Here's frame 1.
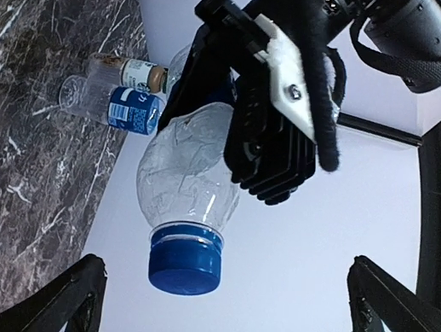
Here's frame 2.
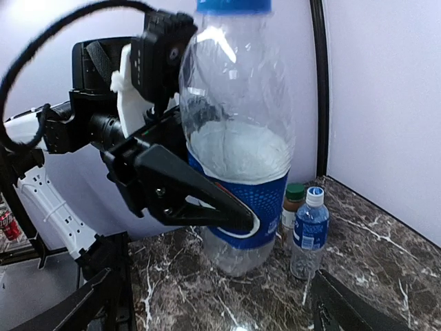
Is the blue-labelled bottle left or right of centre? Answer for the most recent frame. right
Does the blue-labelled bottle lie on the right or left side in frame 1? left
